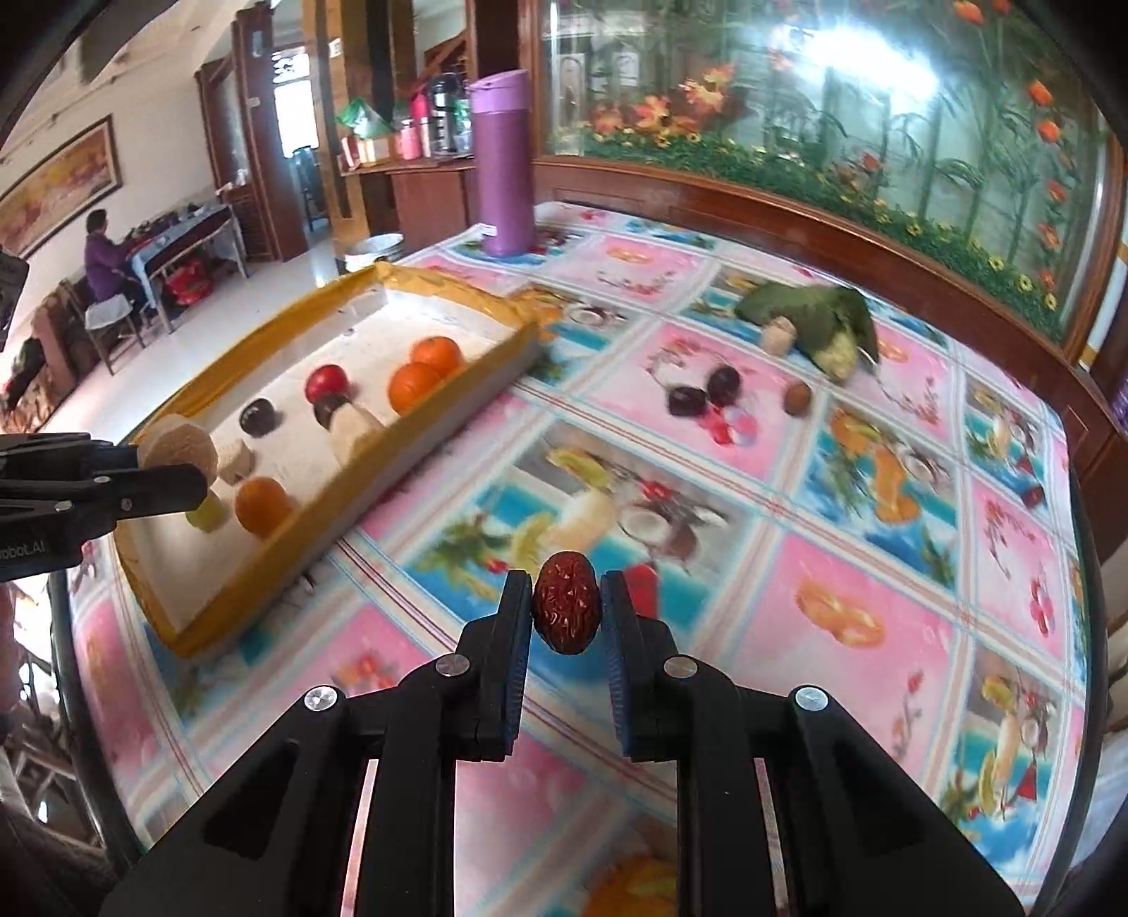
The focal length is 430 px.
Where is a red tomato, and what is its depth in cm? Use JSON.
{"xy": [326, 380], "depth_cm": 25.5}
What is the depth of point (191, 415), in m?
0.24
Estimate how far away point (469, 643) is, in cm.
8.9
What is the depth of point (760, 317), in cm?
33.1
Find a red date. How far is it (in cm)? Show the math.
Position in the image: (565, 597)
Endpoints: (567, 551), (567, 654)
Size in the image = 654 − 551 = 103 px
Actual size ≈ 2.9 cm
Depth = focal length × actual size ÷ size in the image = 430 × 2.9 ÷ 103 = 12.1 cm
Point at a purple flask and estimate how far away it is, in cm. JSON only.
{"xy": [511, 141], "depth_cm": 34.9}
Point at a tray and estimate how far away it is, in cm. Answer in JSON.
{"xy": [201, 587], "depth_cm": 17.4}
